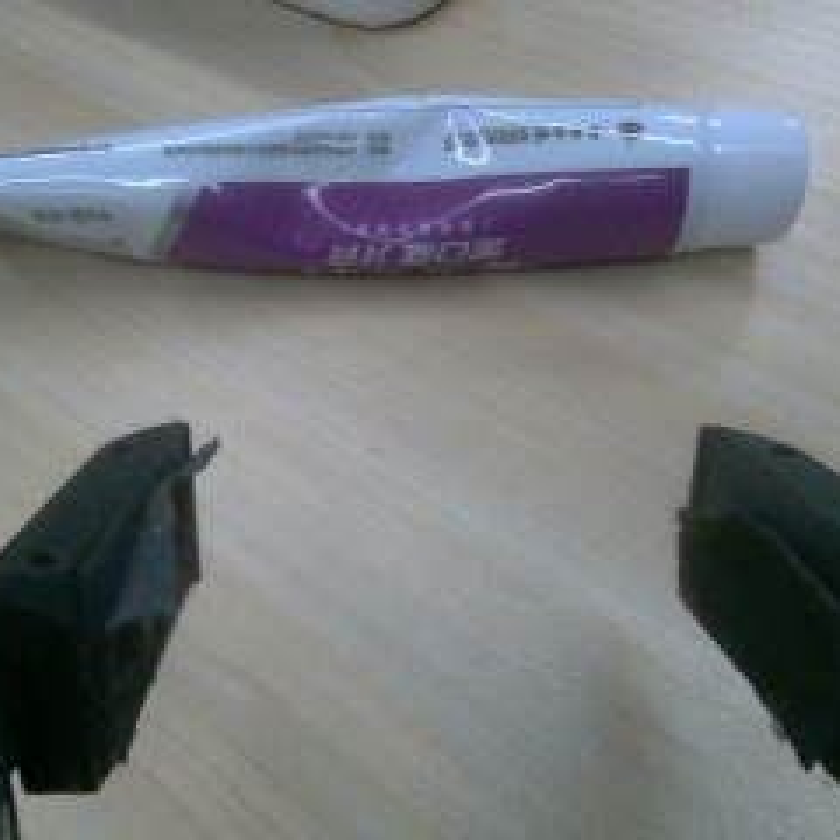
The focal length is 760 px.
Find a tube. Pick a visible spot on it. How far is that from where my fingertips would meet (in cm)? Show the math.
Where the fingertips would meet: at (429, 463), depth ≈ 11.2 cm
Tube: at (330, 187), depth ≈ 15.5 cm
Forward = object depth - fingertip depth = 15.5 - 11.2 = 4.3 cm
Right of the fingertips ≈ -1.7 cm
Down from the fingertips ≈ -5.4 cm
Straight-line distance = √(forward² + right² + down²) = √(4.3² + (-1.7)² + (-5.4)²) = 7.1 cm
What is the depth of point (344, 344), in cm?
16.4
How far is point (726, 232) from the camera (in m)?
0.155
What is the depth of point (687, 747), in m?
0.119
